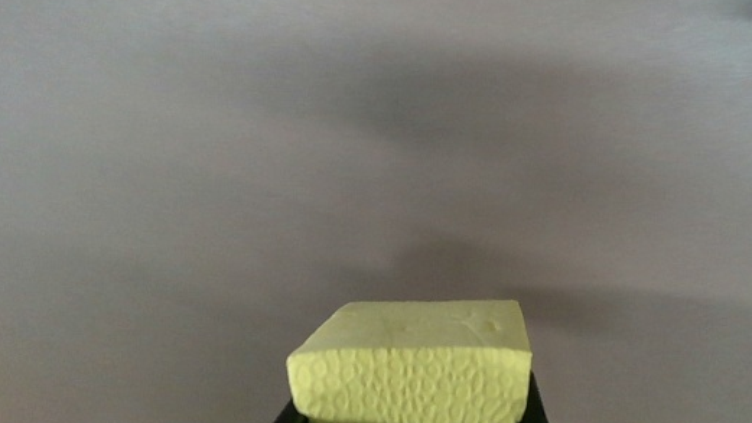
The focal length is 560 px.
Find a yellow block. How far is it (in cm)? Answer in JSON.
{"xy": [410, 390], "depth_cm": 12.6}
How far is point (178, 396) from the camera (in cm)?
31.1
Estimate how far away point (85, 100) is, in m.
0.29
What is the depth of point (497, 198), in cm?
23.7
